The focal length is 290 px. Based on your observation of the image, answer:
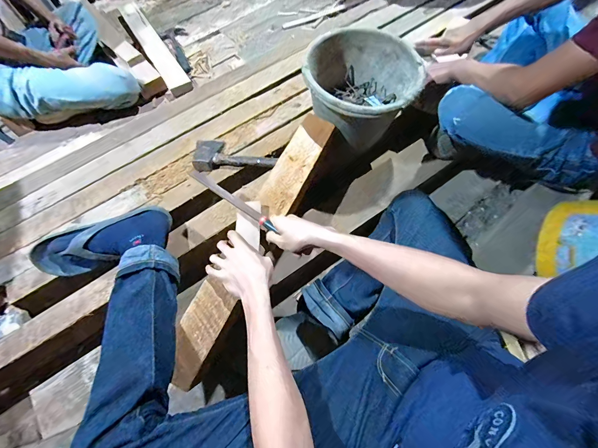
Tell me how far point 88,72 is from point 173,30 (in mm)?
632

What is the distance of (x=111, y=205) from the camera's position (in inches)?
29.40

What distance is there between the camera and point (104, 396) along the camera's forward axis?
0.424 meters

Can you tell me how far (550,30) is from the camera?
80.0 cm

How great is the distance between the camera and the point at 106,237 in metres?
0.606

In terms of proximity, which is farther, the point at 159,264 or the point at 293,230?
the point at 159,264

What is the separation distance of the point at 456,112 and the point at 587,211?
343 mm

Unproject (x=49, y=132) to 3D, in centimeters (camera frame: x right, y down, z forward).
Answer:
(-99.4, -36.3, 113.9)

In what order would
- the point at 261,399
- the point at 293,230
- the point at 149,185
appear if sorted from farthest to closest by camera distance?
the point at 149,185 > the point at 293,230 > the point at 261,399

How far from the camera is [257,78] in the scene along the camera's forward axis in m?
0.989

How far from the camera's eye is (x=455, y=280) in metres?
0.388

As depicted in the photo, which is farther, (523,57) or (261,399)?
(523,57)

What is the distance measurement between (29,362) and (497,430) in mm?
910

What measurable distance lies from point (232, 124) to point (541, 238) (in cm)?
87.4

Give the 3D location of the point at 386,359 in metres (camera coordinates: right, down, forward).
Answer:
(0.137, 0.210, 0.444)

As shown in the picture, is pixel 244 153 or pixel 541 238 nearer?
pixel 541 238

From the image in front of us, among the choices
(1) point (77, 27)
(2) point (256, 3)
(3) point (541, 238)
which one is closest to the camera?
(3) point (541, 238)

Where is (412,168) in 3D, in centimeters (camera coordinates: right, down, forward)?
(34.1, -16.8, 86.1)

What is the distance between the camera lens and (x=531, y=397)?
0.251 metres

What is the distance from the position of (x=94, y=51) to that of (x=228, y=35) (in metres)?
0.568

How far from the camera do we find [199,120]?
0.919 m

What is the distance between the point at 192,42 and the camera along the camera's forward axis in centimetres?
139.8

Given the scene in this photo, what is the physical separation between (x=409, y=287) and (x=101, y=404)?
48.3 cm
